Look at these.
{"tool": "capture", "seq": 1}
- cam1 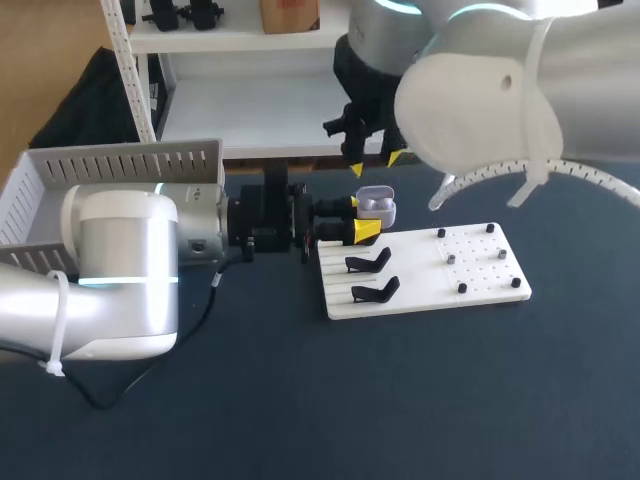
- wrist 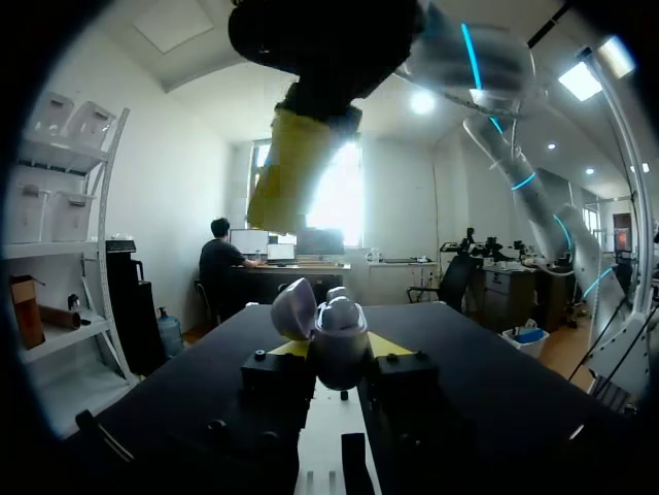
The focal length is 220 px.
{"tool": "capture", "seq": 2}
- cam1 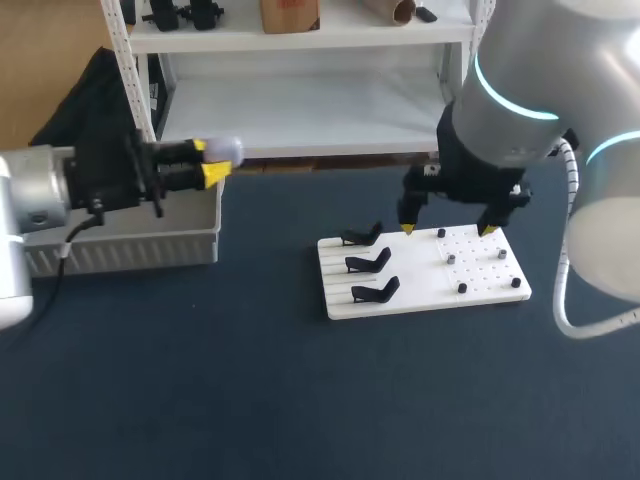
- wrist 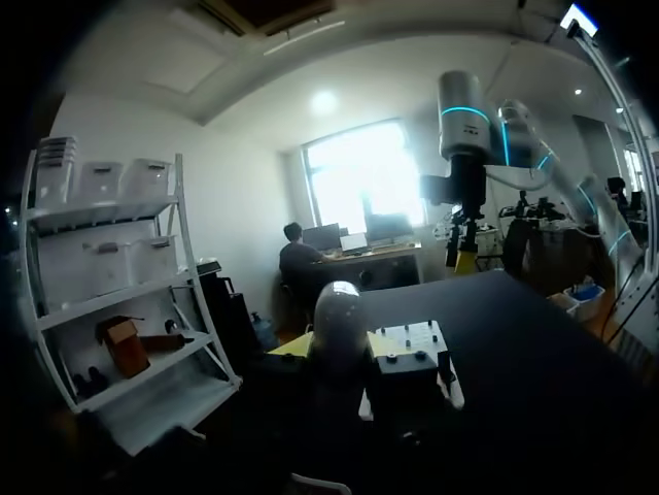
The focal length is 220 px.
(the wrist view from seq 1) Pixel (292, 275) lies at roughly 2.17 meters from the camera.
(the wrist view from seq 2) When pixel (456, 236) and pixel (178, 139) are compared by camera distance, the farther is pixel (178, 139).
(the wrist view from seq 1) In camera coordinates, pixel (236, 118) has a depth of 2.16 meters.
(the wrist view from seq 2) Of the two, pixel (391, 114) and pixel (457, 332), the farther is pixel (391, 114).
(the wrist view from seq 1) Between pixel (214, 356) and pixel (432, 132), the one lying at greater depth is pixel (432, 132).
